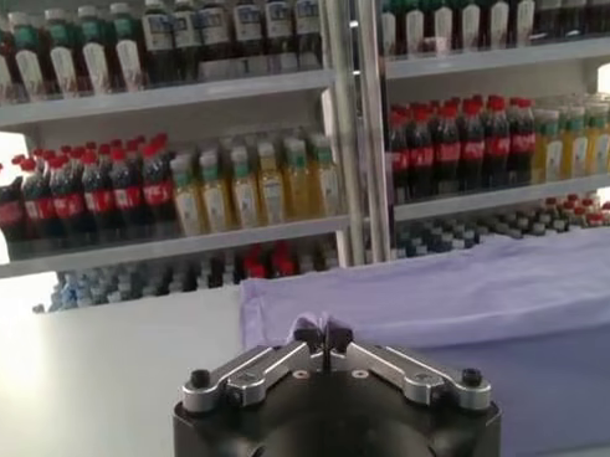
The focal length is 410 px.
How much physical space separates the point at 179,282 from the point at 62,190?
1.241 feet

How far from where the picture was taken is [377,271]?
51.4 centimetres

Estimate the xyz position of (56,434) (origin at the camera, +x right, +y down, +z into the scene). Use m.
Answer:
(-0.185, 0.153, 0.297)

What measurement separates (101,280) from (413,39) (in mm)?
1070

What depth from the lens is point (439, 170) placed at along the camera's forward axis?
1099mm

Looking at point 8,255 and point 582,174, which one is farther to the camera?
point 582,174

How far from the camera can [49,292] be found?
3.893ft

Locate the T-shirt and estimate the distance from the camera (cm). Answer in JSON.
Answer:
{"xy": [496, 311], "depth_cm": 39.8}

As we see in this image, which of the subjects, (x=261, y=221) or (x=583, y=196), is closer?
(x=261, y=221)

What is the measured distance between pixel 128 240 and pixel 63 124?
1.687 feet

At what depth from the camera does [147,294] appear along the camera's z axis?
1099 millimetres

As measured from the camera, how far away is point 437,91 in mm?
1376

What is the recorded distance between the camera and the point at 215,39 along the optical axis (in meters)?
0.968

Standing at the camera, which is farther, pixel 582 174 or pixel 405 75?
pixel 582 174

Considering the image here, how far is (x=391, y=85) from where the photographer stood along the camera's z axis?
134.5 centimetres

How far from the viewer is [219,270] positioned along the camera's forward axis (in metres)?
1.201

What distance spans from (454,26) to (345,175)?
47.4 cm

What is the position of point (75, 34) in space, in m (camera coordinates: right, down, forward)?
(-0.529, -0.446, 0.930)
